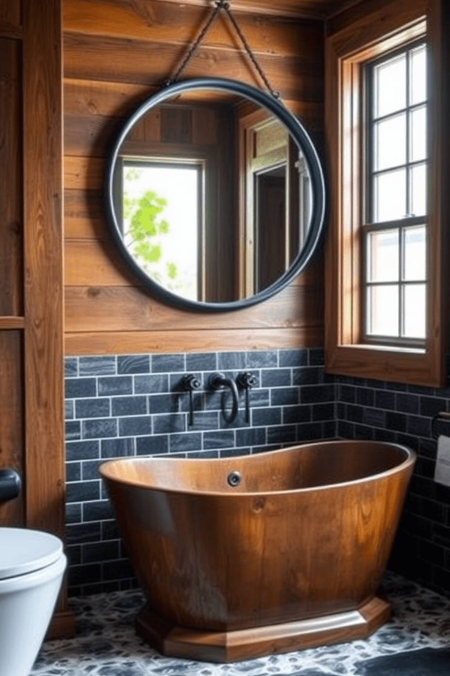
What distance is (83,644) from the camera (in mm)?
3227

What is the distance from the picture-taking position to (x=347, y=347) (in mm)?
4104

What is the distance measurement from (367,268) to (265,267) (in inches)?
19.0

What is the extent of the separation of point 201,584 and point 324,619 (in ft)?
1.69

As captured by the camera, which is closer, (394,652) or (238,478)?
(394,652)

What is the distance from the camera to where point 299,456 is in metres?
3.90

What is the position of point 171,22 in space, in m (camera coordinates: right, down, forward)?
(-0.24, -1.39, 3.94)

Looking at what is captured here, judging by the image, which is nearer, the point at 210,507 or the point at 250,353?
the point at 210,507

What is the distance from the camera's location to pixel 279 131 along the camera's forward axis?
4141 millimetres

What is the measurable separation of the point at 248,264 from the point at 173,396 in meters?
0.70

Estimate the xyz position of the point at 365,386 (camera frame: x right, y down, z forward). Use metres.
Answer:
(0.64, 0.22, 4.06)

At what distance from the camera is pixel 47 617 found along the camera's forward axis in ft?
8.65

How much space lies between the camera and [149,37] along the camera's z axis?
3.90 metres

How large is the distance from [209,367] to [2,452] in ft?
3.62

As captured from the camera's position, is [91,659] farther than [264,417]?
No

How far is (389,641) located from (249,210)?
6.47 feet

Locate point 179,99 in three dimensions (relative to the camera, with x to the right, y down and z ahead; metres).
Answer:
(-0.20, -1.06, 3.97)

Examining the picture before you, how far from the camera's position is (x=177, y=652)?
3.09 metres

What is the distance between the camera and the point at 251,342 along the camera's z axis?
4106mm

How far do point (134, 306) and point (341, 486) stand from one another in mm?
1293

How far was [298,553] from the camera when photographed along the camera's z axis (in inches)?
122
